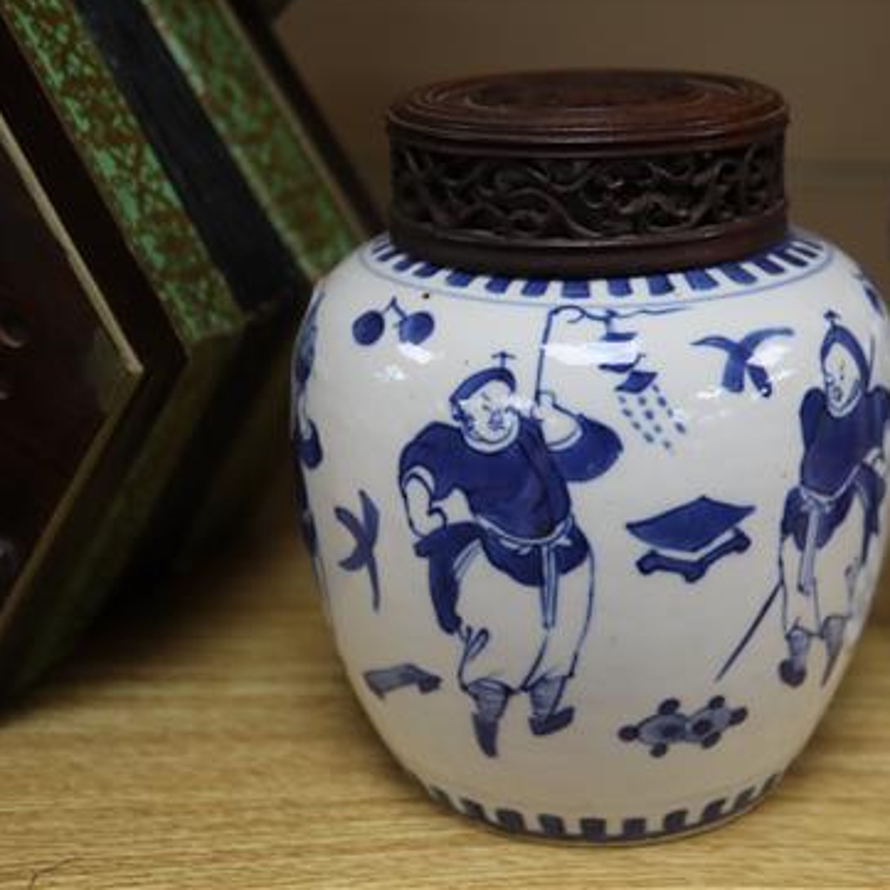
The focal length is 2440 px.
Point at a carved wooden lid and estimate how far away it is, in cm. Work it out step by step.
Location: (585, 173)
Edges: (393, 173), (777, 168)
Size in pixels = sqrt((777 - 393)^2 + (173 - 168)^2) = 384 px
Real size: about 9.9 cm
Distance from the camera = focal length * real size / size in pixels = 2440 * 9.9 / 384 = 62.9 cm
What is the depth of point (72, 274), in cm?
66.7
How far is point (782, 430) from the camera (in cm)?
62.3
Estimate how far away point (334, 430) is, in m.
0.64
